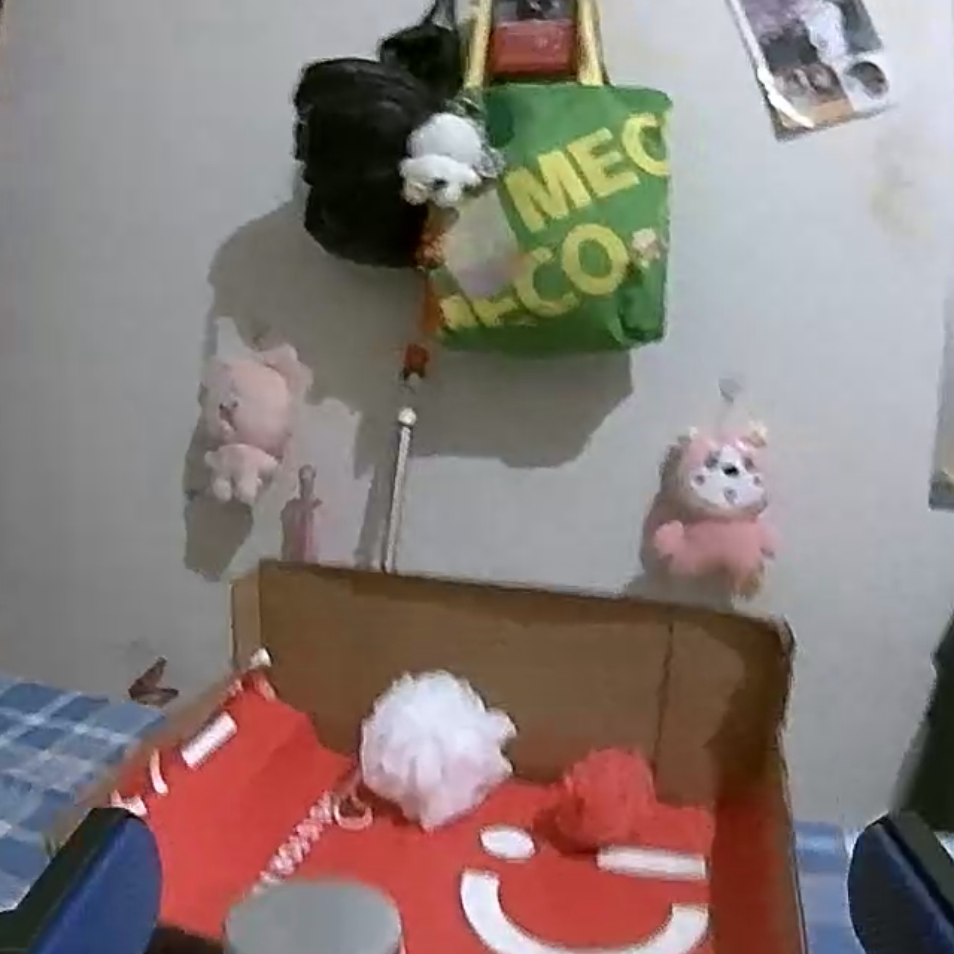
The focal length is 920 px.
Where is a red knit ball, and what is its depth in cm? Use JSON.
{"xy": [601, 802], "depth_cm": 52.1}
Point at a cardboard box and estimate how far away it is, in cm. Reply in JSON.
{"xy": [684, 687], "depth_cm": 57.8}
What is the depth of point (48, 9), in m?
1.410
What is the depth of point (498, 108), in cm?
113.5
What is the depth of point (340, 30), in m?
1.325
